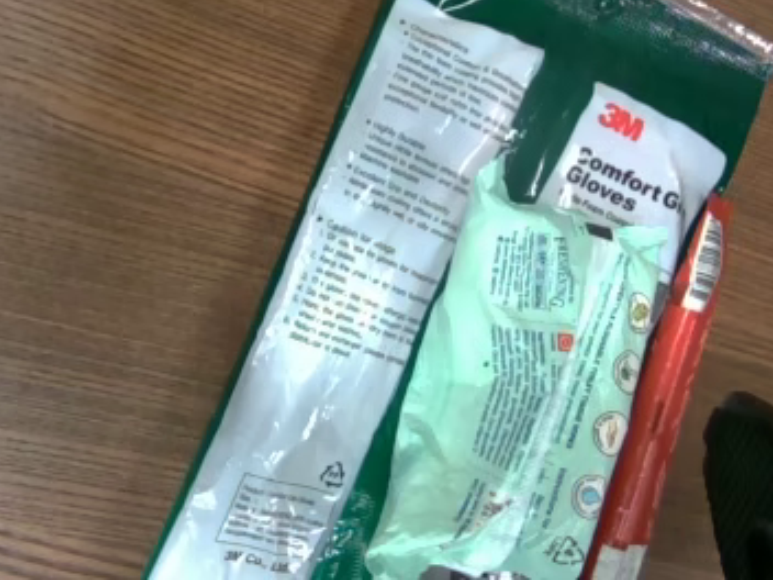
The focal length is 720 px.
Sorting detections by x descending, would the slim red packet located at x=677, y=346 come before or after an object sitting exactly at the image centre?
before
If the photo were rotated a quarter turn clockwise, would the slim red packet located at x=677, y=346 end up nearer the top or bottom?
bottom
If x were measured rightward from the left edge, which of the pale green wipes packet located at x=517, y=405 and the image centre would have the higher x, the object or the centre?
the object
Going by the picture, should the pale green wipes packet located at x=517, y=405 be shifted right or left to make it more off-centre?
right
